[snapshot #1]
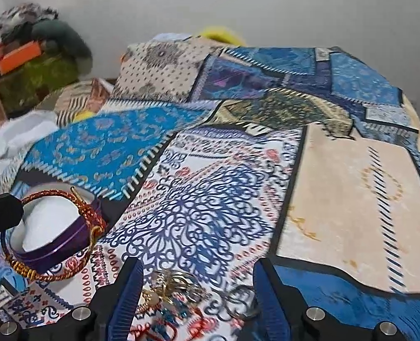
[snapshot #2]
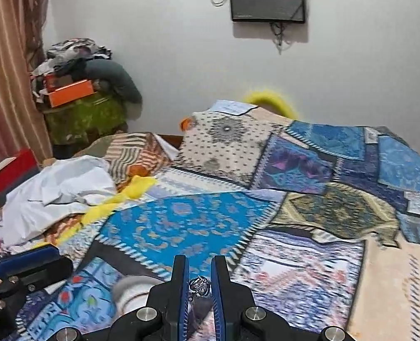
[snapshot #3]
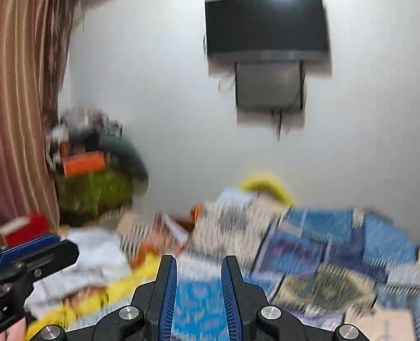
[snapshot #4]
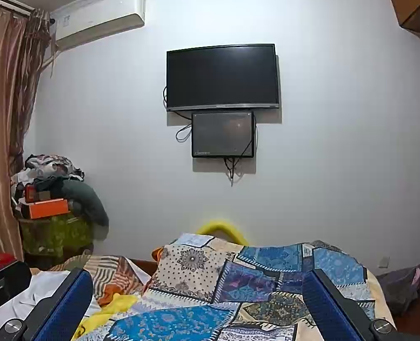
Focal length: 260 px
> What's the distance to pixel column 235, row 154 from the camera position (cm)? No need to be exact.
160 cm.
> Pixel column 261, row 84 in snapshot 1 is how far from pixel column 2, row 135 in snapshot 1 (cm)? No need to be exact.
87 cm.
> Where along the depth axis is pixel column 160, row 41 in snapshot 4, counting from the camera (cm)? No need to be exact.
174 cm.
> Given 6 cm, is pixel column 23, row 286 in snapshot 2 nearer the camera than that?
No.
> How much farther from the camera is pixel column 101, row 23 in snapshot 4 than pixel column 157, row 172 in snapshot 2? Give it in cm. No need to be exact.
65 cm.
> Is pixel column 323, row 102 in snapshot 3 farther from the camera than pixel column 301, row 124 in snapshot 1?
Yes.
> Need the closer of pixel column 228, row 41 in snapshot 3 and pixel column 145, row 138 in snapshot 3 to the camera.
Pixel column 228, row 41 in snapshot 3.
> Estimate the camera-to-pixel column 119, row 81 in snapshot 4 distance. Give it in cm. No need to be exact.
182 cm.
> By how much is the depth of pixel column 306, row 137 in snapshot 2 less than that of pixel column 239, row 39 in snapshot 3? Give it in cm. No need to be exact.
68 cm.
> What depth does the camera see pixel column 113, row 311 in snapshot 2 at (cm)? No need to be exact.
27 cm.
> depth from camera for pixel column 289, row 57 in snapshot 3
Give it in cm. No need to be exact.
133 cm.
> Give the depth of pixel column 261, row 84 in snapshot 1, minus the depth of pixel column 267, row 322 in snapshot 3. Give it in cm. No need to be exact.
55 cm.
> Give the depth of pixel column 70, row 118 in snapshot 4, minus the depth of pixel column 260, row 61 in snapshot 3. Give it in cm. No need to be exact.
52 cm.
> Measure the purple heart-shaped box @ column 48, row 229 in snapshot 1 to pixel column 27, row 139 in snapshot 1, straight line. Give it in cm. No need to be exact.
70 cm.
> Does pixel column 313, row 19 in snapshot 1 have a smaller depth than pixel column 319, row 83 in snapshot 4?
Yes.
